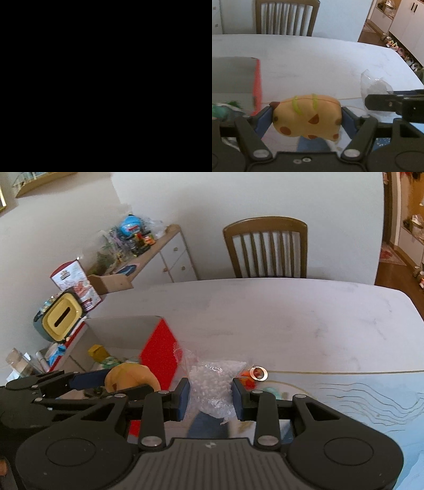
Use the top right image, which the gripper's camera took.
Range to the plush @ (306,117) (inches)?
4.9 in
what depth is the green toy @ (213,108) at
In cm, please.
19.6 cm
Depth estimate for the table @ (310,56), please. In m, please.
0.478 m
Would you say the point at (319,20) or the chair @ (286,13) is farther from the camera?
The point at (319,20)
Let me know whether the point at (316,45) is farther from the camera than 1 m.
No
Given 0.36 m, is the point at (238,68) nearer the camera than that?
Yes
